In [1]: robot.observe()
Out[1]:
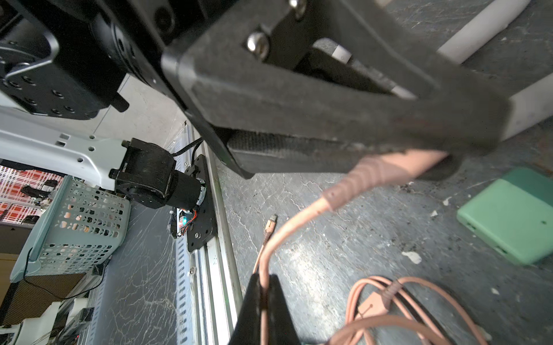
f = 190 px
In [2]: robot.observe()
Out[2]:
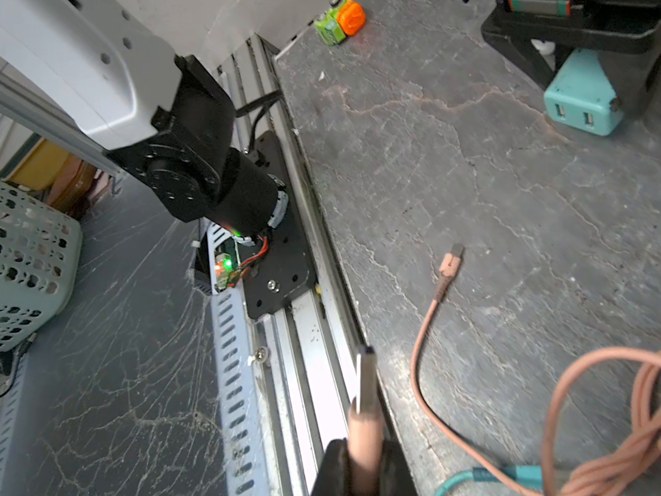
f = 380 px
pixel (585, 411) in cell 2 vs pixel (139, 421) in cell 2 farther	pixel (139, 421) in cell 2
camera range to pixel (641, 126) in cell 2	21.5 centimeters
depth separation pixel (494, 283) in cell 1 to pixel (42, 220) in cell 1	36.2 centimeters
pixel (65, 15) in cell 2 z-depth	21.5 centimeters
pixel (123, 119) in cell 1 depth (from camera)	56.5 centimeters
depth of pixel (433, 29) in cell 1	21.9 centimeters
